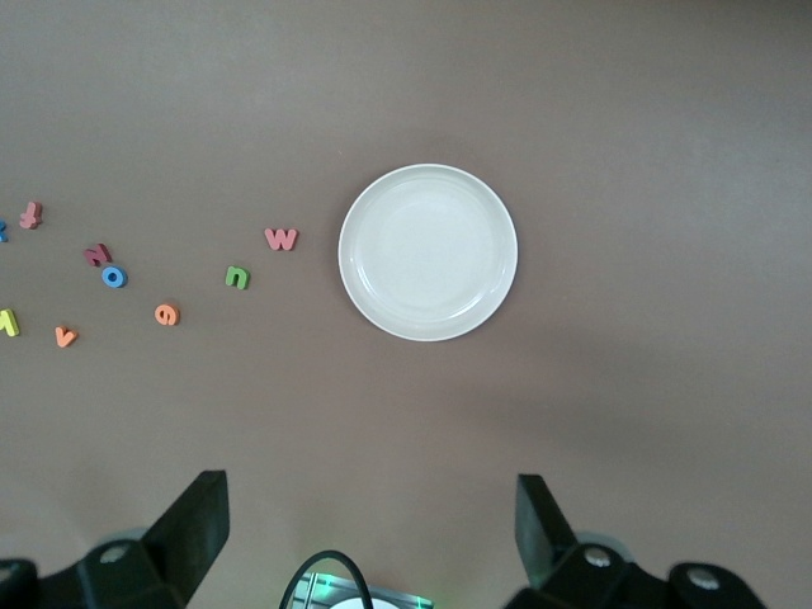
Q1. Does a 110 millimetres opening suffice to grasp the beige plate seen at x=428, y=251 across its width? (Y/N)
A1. N

